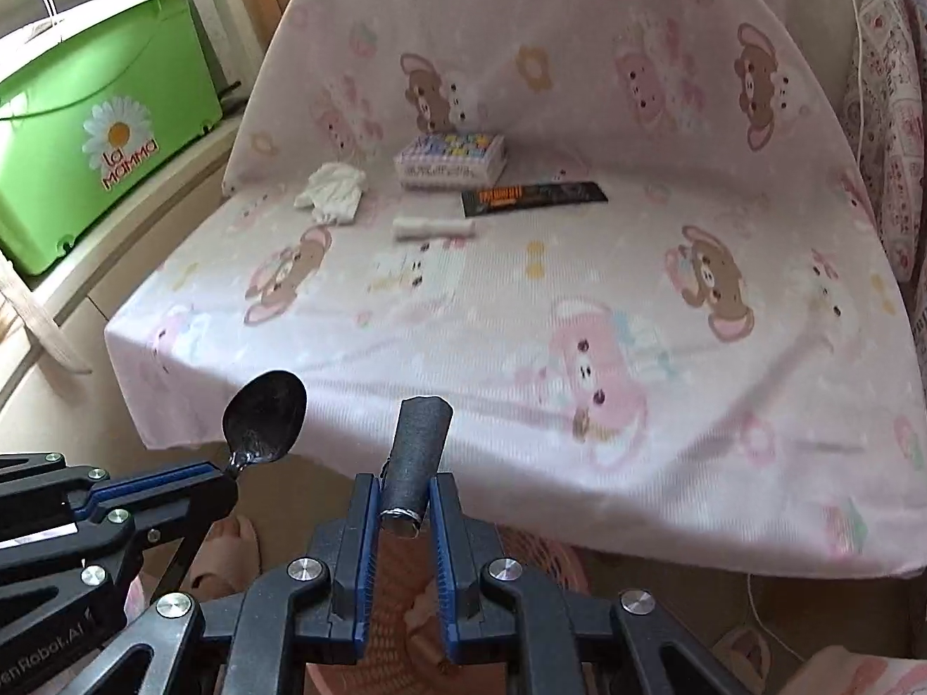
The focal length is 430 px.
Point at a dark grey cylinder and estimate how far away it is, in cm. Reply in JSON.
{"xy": [417, 458], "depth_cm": 13.1}
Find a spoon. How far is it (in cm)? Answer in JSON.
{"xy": [265, 417], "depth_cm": 16.1}
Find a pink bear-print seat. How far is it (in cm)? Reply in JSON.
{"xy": [545, 322], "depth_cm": 20.2}
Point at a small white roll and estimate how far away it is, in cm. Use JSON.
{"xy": [431, 226], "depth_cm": 26.1}
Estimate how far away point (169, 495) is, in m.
0.127
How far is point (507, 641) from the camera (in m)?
0.066
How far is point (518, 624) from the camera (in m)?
0.065
